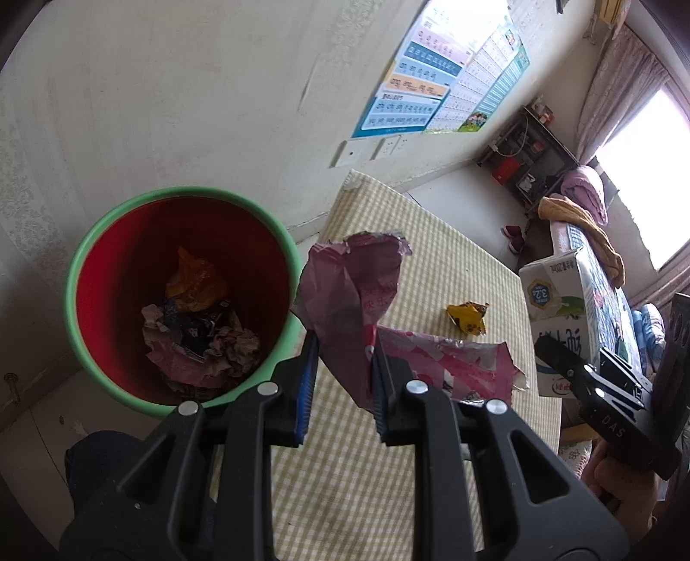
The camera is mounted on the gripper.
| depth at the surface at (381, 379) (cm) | 8.7 |
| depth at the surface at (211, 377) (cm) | 30.3 |
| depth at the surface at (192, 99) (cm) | 25.2 |
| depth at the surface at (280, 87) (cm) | 33.6 |
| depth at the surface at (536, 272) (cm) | 15.8 |
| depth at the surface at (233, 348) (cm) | 31.1 |
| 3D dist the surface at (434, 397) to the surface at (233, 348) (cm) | 29.9 |
